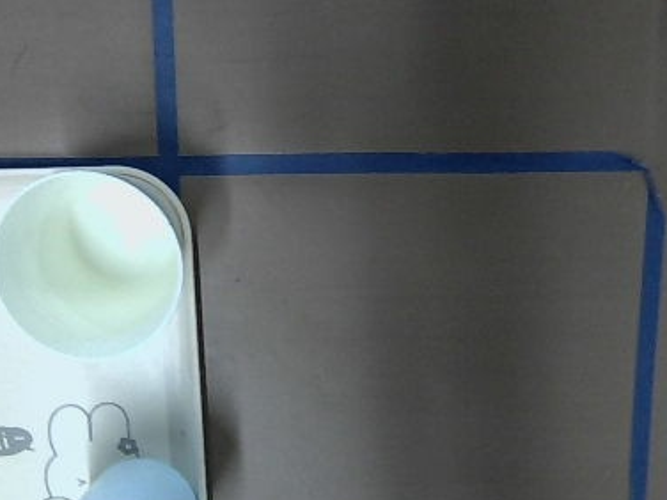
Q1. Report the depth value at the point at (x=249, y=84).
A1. The depth is 15.4 in.

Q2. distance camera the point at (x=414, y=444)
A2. It's roughly 17.0 in from the lens.

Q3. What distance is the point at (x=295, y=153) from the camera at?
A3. About 15.7 in.

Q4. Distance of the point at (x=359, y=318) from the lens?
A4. 16.4 in.

